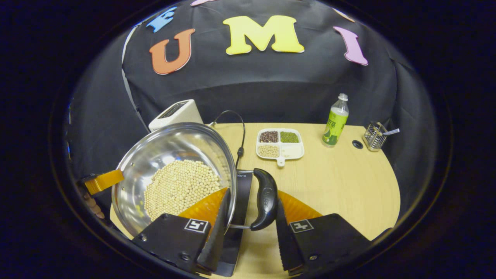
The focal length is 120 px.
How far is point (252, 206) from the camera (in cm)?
27.0
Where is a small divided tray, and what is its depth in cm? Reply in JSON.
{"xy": [291, 150], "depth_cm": 38.9}
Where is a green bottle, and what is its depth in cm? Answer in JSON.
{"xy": [340, 111], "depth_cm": 29.7}
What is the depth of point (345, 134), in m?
0.435
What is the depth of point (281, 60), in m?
0.438
